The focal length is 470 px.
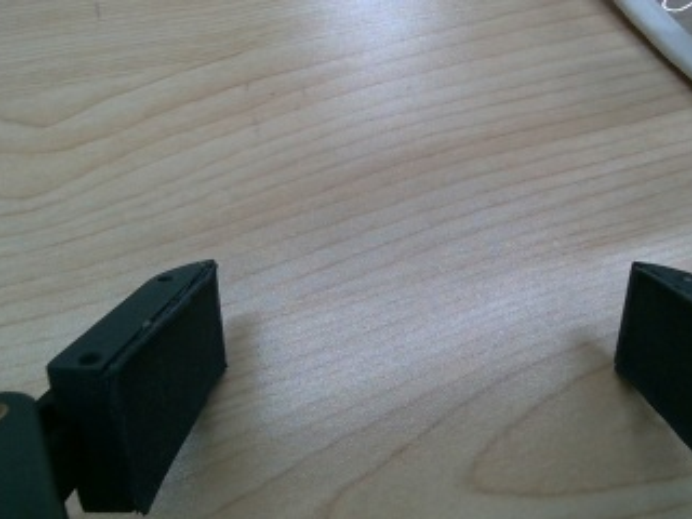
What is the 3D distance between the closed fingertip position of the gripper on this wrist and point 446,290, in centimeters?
0.7

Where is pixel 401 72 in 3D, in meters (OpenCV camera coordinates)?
(0.017, -0.057, 0.142)

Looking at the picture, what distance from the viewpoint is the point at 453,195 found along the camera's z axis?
0.395 ft

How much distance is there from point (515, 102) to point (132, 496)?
0.428ft

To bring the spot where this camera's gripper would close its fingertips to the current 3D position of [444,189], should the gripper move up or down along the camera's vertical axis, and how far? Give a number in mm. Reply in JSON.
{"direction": "up", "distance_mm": 26}

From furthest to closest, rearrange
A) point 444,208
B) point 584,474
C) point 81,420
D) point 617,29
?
point 617,29
point 444,208
point 584,474
point 81,420

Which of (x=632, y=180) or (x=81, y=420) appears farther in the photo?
(x=632, y=180)

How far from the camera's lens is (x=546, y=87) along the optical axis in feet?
0.448

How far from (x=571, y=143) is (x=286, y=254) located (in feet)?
0.274

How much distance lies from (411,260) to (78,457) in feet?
0.245

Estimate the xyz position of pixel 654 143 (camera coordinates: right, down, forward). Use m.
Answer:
(0.086, -0.032, 0.124)

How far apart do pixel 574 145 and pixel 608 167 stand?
0.011 m

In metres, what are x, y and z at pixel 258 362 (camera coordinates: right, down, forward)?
(-0.019, 0.022, 0.103)

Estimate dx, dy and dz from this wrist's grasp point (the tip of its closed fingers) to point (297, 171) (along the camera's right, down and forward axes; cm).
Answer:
(-3.0, -3.1, 1.4)

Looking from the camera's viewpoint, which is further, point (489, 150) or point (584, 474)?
point (489, 150)

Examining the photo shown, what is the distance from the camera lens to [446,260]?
0.112 m

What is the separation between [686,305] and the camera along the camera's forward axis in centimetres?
6.8

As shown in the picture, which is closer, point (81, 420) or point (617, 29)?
point (81, 420)

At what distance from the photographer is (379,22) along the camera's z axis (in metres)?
0.154

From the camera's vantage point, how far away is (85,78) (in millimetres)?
148

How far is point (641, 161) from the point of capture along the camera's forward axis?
0.400 feet

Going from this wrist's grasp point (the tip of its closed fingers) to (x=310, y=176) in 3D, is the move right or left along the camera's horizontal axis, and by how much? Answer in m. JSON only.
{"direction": "left", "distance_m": 0.027}

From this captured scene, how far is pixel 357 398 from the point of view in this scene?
98 millimetres

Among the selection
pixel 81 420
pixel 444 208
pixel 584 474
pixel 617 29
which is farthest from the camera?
pixel 617 29

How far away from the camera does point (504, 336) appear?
0.102 metres

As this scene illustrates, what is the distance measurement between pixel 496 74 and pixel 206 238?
0.320 feet

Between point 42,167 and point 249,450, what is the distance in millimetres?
97
